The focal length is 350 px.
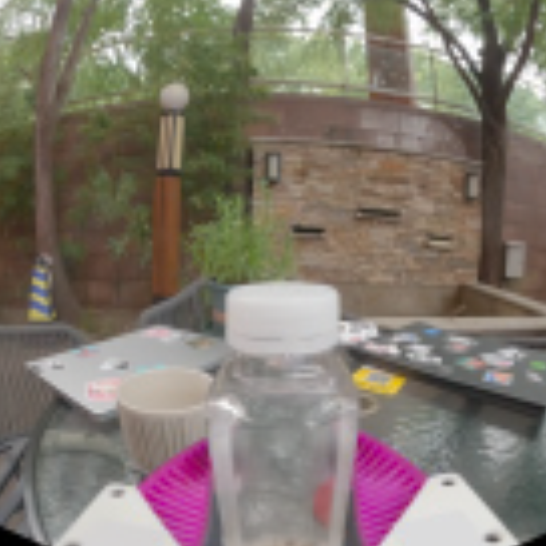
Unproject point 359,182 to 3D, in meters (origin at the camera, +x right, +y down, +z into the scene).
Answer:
(0.853, -0.911, 3.357)

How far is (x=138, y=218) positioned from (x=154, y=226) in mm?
227

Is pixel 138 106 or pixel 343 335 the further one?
pixel 138 106

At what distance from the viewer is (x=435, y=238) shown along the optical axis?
3.431 meters

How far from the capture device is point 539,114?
3.279 m

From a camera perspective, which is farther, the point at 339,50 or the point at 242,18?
the point at 339,50

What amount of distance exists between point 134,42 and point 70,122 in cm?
98.5

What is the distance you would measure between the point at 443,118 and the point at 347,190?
150.6cm

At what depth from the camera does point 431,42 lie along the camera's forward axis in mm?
3049

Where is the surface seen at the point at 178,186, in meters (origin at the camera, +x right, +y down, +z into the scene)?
(-0.714, -0.659, 2.540)

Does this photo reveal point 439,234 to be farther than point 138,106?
Yes

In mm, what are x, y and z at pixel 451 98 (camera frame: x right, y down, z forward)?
(1995, -2024, 3237)

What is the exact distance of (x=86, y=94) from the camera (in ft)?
8.684

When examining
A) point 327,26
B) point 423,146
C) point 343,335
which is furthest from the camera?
point 423,146

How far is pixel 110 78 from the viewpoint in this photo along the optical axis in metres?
2.626

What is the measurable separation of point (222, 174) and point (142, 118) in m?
0.950

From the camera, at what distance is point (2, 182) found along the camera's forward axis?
8.988 ft

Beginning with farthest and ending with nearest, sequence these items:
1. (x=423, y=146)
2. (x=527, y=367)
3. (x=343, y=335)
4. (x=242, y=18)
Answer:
(x=423, y=146), (x=242, y=18), (x=343, y=335), (x=527, y=367)

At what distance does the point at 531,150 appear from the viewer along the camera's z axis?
3.405 m

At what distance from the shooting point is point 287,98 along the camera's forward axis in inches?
128.29

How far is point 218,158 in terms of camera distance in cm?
269.6

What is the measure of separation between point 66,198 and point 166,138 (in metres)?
1.307

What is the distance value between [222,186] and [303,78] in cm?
143.7
